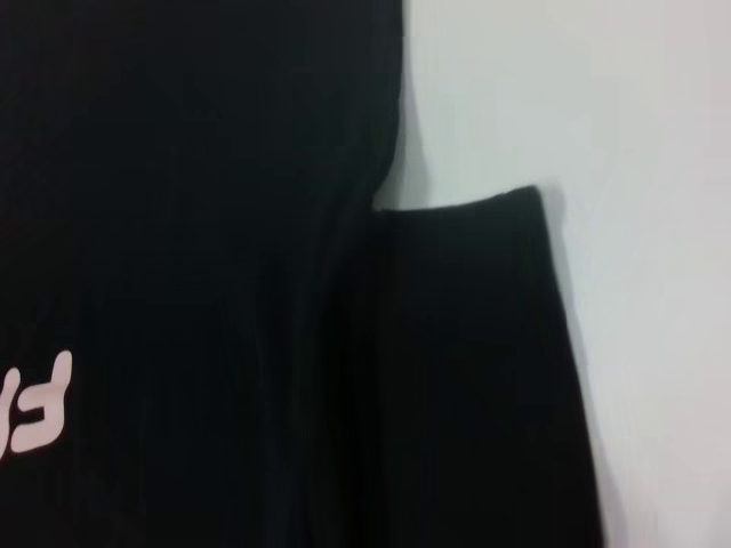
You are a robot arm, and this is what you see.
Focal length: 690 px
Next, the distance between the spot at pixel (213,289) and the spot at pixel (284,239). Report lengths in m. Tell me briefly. 0.04 m
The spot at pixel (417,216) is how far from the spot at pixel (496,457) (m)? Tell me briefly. Approximately 0.10 m.
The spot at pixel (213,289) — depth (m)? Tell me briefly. Close to 0.31 m.
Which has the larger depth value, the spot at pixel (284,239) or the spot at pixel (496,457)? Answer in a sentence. It would be the spot at pixel (284,239).
